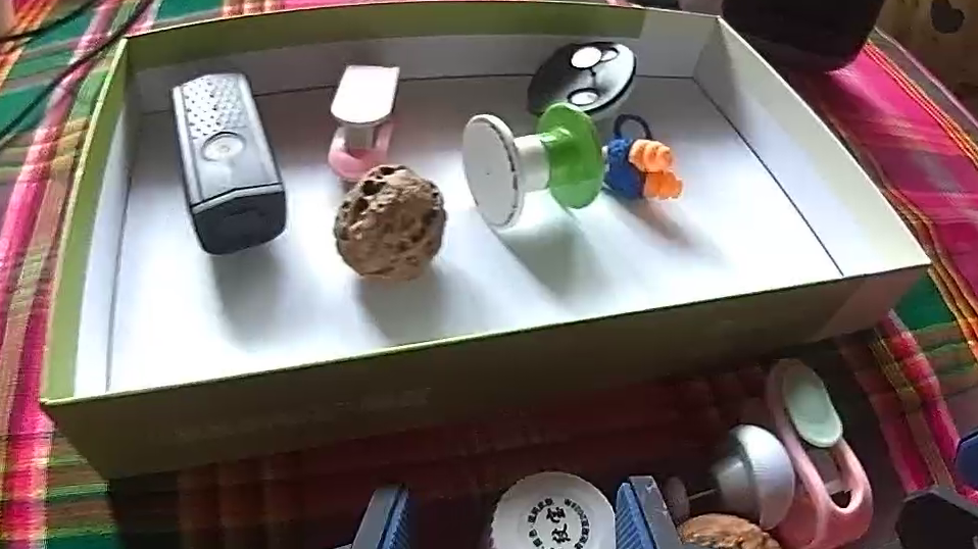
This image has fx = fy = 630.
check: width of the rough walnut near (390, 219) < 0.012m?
no

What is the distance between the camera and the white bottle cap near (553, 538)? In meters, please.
0.124m

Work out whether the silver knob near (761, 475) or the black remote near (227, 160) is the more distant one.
the black remote

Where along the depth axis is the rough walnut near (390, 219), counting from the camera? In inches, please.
5.9in

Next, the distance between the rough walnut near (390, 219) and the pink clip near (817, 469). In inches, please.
4.8in

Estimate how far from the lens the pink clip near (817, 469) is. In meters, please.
0.139m

